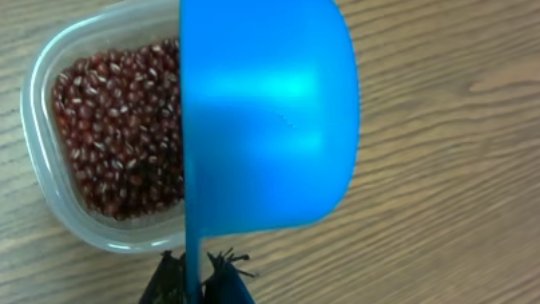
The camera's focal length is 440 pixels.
Quick one: depth of the spot at pixel column 312, row 22 (mm)?
Answer:
99 mm
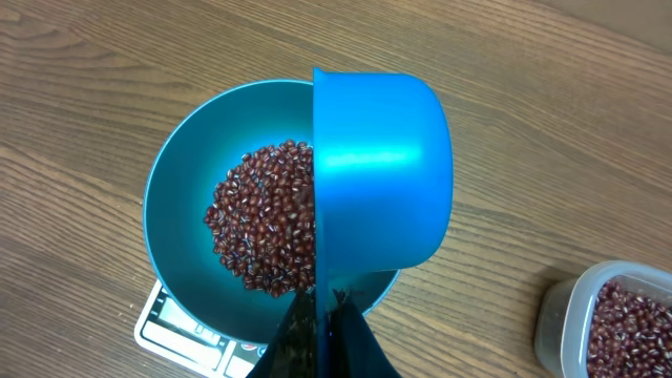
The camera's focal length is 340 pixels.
Quick one: depth of the spot at pixel column 533, row 58 (mm)?
Answer:
369 mm
